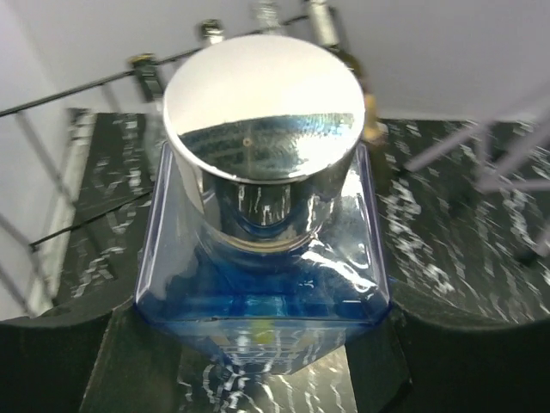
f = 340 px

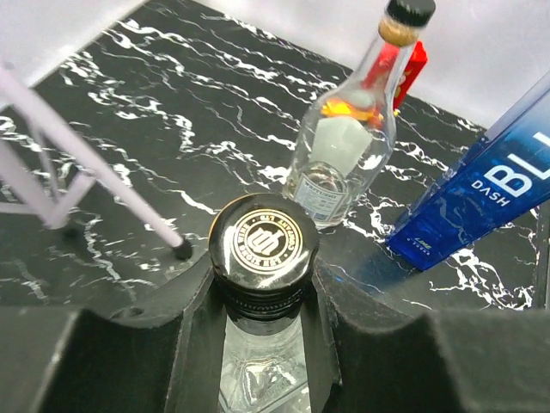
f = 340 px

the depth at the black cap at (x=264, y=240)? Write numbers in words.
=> Nine centimetres.
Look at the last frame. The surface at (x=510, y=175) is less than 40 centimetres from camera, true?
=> Yes.
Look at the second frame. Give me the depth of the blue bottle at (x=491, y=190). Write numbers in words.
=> Twenty-seven centimetres.
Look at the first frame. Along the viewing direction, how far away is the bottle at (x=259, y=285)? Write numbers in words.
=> Seven centimetres.
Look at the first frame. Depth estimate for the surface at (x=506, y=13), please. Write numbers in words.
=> Fifty-two centimetres.
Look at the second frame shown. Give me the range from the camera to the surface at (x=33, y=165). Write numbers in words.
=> Forty centimetres.
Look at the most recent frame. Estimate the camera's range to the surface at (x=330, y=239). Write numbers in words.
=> Forty-one centimetres.
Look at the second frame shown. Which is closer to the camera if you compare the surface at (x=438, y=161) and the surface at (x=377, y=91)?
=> The surface at (x=377, y=91).
